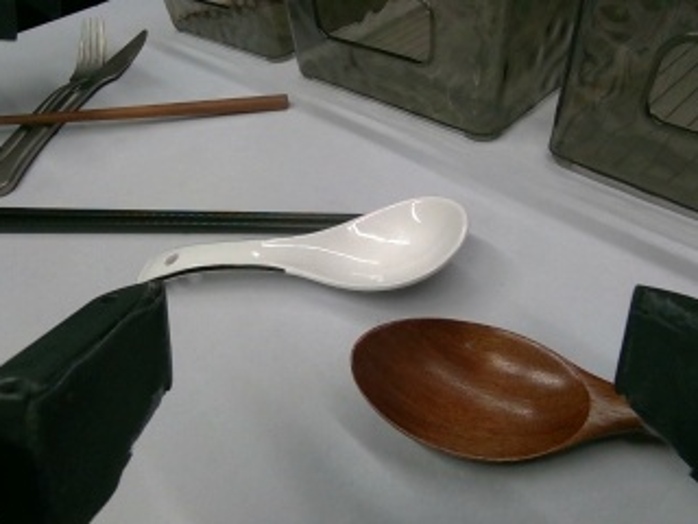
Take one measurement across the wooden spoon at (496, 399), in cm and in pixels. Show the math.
Physical span ≈ 3.8 cm
Edges: (484, 461), (510, 330)
Span in the image = √((510 - 484)² + (461 - 330)²) = 134 px
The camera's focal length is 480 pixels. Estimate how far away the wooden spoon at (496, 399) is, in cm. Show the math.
Depth = focal length · physical span / span in the image = 480 · 3.8 / 134 = 13.6 cm
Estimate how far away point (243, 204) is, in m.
0.224
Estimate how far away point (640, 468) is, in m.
0.121
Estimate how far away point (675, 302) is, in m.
0.074
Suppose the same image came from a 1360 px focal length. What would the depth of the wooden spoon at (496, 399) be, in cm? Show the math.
Depth = focal length · physical span / span in the image = 1360 · 3.8 / 134 = 38.6 cm
